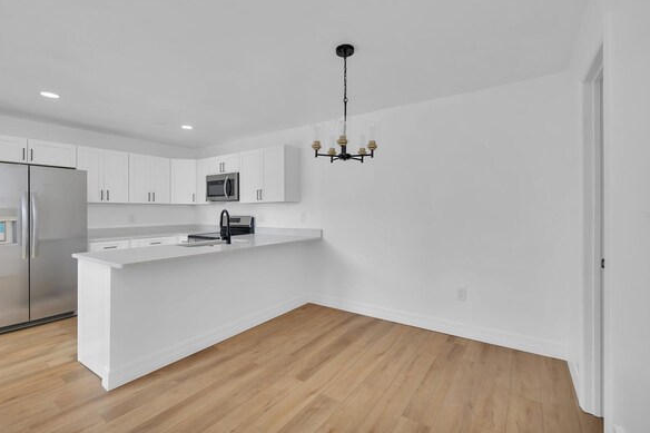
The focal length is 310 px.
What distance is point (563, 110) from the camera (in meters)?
2.50

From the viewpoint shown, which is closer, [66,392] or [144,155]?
[66,392]

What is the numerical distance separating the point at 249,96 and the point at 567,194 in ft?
9.79

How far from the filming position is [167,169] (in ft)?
16.4

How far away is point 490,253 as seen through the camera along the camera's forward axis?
2.86m

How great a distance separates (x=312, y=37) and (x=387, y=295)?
8.62 feet

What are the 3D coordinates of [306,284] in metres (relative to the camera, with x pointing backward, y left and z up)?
(-4.08, 0.24, -0.89)

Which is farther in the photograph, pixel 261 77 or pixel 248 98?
pixel 248 98

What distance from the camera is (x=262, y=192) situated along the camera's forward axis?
165 inches

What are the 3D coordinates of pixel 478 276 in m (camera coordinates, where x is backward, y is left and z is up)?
(-2.92, -1.46, -0.57)

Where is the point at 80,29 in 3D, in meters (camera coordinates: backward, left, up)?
(-1.96, 1.54, 1.18)

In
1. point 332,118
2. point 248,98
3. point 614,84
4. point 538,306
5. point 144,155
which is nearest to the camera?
point 614,84

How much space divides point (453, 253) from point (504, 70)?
1.66m

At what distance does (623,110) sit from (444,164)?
188cm

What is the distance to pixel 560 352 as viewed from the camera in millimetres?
2542

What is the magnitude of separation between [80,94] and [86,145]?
163 centimetres

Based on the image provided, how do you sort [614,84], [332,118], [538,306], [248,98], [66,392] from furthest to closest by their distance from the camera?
1. [332,118]
2. [248,98]
3. [538,306]
4. [66,392]
5. [614,84]

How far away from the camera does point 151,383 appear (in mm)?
2221

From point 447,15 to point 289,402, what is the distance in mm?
2575

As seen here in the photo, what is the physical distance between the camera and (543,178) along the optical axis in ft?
8.53

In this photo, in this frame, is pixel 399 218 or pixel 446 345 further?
pixel 399 218

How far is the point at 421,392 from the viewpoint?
2106 mm

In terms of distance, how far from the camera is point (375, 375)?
7.64 ft
